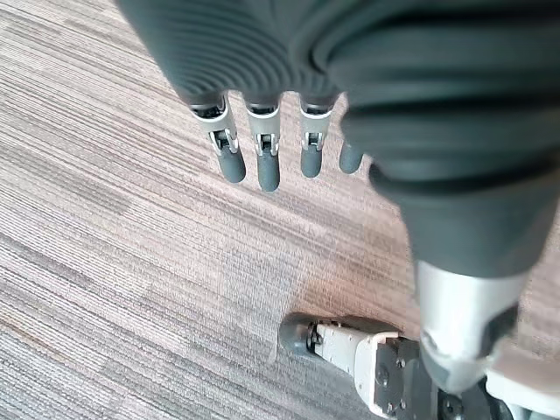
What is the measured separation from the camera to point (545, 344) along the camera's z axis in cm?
43.6

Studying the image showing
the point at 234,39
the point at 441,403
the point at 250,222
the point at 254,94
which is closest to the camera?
the point at 234,39

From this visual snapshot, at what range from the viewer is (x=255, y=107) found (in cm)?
12.1

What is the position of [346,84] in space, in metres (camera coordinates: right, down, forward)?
(0.011, -0.027, 0.054)

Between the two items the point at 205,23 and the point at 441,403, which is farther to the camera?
the point at 441,403

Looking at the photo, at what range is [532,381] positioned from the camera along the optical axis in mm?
139

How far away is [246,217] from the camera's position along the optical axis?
0.490 metres

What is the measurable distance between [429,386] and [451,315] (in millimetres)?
145

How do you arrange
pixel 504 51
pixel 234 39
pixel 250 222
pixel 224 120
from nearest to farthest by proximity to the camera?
pixel 504 51 → pixel 234 39 → pixel 224 120 → pixel 250 222

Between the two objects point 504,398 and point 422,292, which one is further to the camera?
point 504,398

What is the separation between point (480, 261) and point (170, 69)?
9.2 centimetres

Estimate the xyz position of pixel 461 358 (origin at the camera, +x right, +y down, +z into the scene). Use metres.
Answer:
(0.047, 0.039, 0.073)

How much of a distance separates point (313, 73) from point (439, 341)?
0.261 ft

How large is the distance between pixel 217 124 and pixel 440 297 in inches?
4.41

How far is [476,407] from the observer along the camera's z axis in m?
0.153

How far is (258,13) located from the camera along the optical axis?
5.3 cm

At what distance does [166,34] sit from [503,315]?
0.101 meters

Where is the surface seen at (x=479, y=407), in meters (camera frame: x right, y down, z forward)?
(0.109, 0.111, 0.152)

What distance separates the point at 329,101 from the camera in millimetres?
121

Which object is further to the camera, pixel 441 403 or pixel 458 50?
pixel 441 403

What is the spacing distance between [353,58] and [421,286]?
2.22 inches

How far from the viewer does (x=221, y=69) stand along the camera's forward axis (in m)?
0.073

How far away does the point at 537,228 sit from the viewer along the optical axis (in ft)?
0.170
